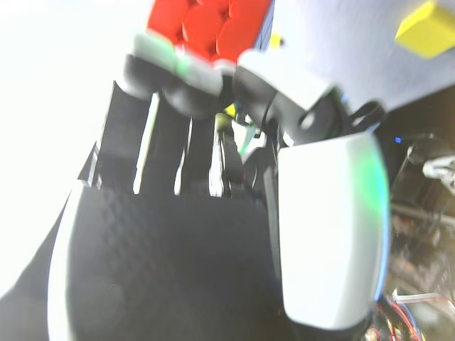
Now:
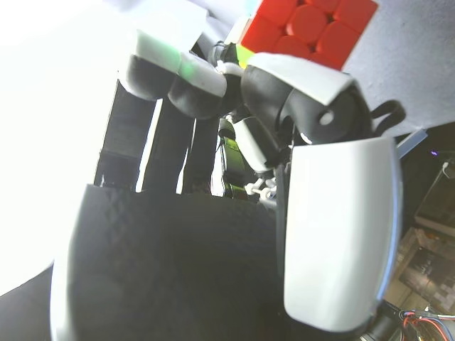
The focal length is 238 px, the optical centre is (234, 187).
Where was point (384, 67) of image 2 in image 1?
[332, 53]
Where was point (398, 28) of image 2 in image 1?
[336, 10]
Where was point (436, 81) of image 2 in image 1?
[381, 63]
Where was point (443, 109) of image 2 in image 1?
[392, 91]
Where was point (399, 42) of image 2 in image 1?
[339, 25]
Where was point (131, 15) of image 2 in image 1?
[73, 13]
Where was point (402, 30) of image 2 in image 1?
[340, 12]
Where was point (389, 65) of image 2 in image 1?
[336, 51]
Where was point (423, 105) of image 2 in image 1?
[374, 89]
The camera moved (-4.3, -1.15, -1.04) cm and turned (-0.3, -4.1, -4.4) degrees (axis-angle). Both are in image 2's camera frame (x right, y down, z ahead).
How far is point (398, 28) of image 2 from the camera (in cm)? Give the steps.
Same point in image 1: (336, 10)
Lens distortion: too large to triangulate
Estimated depth ~ 29.4 cm
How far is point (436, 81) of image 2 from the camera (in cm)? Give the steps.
Same point in image 1: (381, 63)
Lens distortion: too large to triangulate
Estimated depth ~ 35.1 cm
